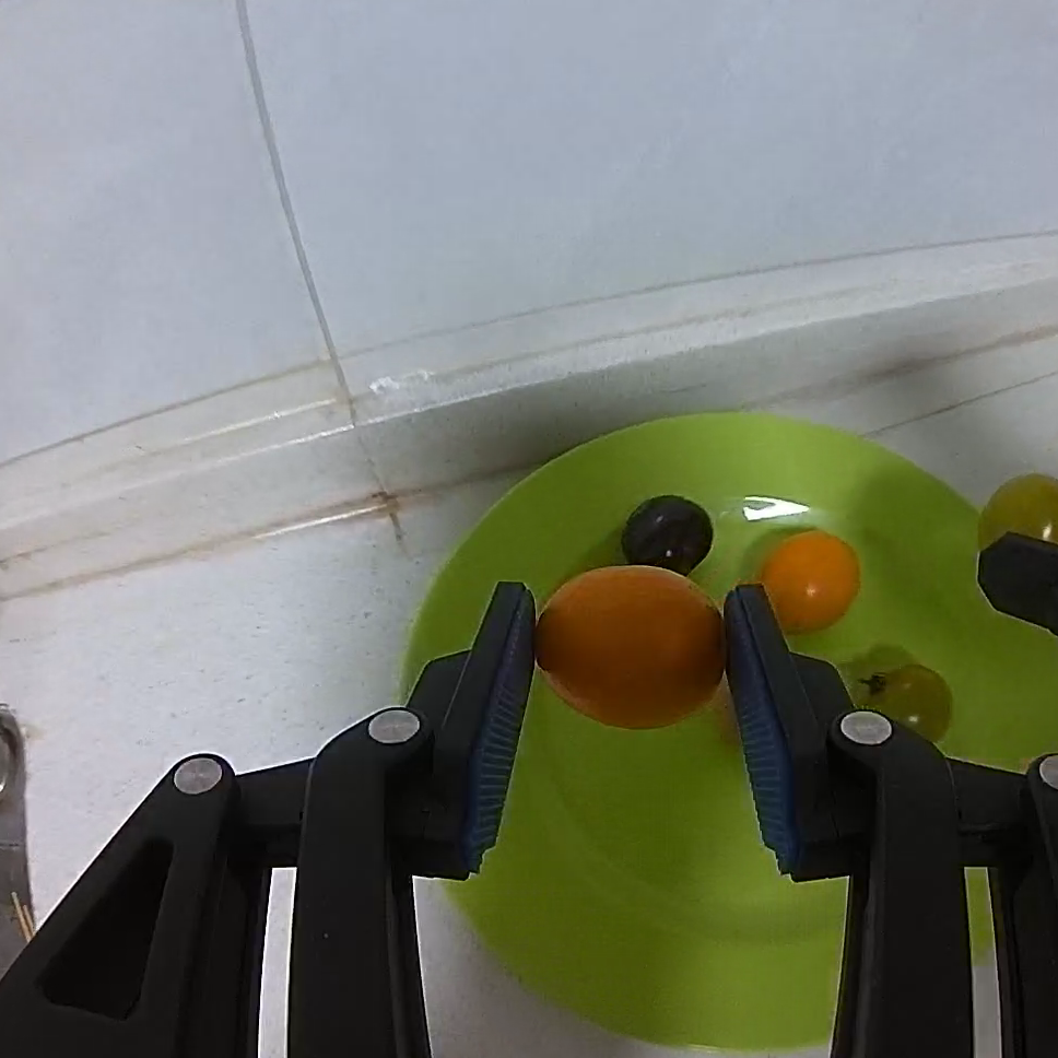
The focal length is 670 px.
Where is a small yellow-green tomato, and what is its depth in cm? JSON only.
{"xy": [910, 697], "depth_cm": 17.5}
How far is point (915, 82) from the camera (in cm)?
20.5
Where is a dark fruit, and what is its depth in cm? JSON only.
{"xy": [668, 531], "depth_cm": 21.1}
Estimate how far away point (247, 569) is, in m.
0.22
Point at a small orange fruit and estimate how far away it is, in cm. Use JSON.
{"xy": [810, 582], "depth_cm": 19.8}
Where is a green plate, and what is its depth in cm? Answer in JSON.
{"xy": [636, 913], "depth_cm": 14.8}
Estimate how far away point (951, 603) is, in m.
0.21
